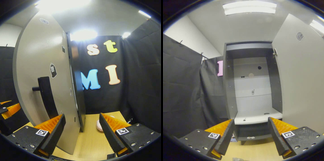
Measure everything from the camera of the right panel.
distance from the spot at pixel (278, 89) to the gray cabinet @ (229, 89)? Roughly 369 mm in a straight line.
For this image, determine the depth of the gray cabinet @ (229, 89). The depth is 505 mm.
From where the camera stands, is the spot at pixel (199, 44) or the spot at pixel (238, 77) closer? Should be the spot at pixel (238, 77).
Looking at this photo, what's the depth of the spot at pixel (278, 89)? It's about 505 mm away.
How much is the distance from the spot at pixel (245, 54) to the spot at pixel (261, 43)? 204 mm
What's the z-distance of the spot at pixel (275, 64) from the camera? 494 mm or so.
